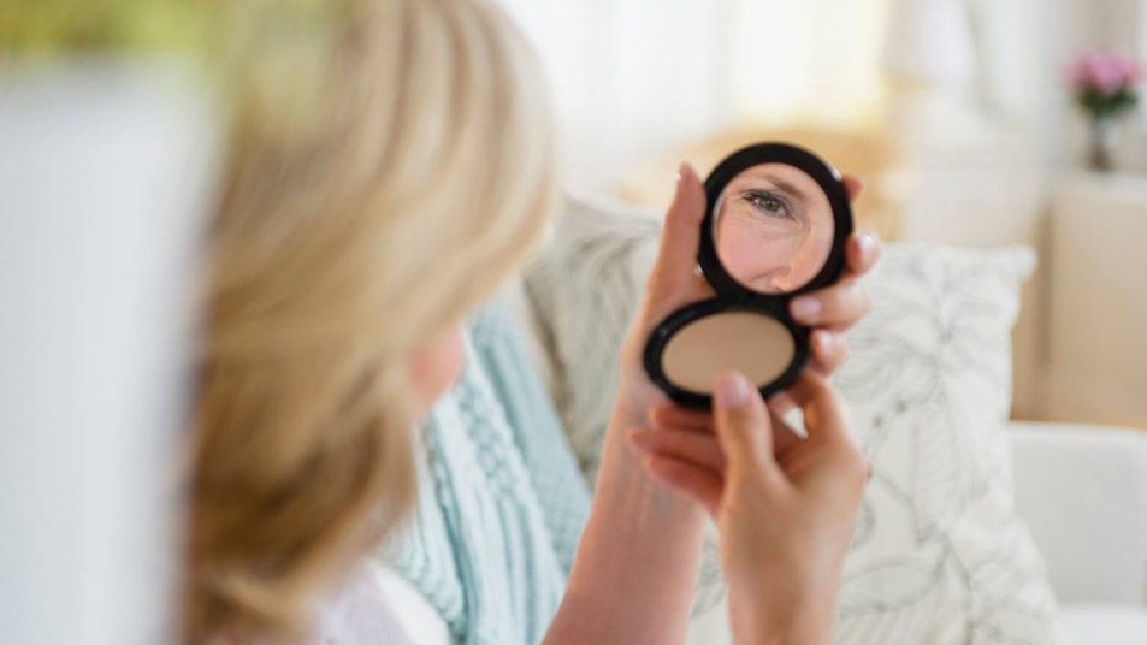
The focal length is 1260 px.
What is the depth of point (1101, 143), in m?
3.564
